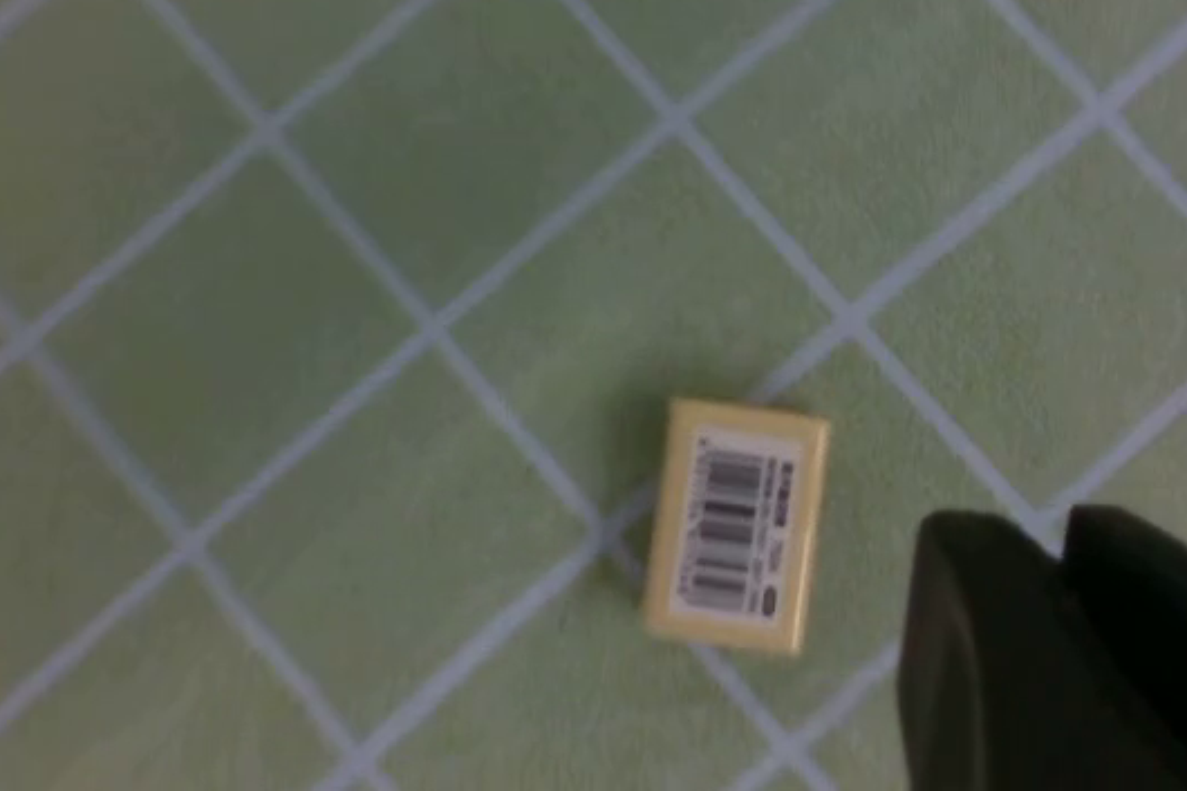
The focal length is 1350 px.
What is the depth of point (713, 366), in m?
0.204
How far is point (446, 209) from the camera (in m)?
0.208
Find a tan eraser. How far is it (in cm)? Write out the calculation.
Pixel: (740, 500)
Opposite edges: (721, 645), (750, 409)
Apparent size = sqrt((750 - 721)**2 + (645 - 409)**2) = 238 px
Physical size ~ 3.4 cm
Depth = focal length * physical size / apparent size = 1350 * 3.4 / 238 = 19.3 cm
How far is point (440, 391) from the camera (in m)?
0.206
